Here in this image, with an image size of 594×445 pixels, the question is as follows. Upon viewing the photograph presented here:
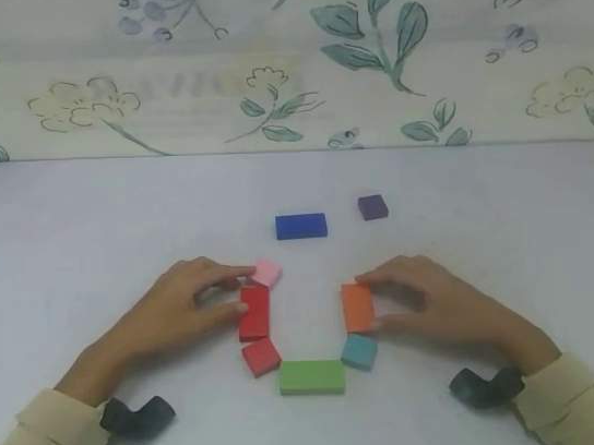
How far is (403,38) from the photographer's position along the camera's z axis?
589mm

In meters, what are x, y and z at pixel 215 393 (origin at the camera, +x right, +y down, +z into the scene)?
(-0.075, 0.175, 0.512)

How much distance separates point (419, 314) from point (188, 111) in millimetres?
385

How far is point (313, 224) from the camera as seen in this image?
24.95 inches

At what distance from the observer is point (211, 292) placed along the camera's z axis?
581 millimetres

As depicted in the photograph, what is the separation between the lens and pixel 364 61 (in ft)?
2.01

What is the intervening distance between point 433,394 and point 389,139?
36.9 cm

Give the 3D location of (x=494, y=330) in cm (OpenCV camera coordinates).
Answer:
(18.5, 11.1, 50.7)

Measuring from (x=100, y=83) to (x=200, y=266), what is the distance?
0.892 feet

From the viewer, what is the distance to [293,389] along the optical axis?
0.51 metres

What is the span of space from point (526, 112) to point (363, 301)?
36.1 centimetres

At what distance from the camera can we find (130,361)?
19.34 inches

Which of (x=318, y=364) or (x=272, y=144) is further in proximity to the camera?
(x=272, y=144)

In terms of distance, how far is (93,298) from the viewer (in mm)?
575

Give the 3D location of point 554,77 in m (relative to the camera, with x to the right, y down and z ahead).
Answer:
(0.319, -0.199, 0.638)

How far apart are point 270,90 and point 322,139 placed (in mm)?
117

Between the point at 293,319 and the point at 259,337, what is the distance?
0.132 feet

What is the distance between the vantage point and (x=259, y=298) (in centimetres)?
57.4

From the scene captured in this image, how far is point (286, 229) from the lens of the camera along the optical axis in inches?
24.72
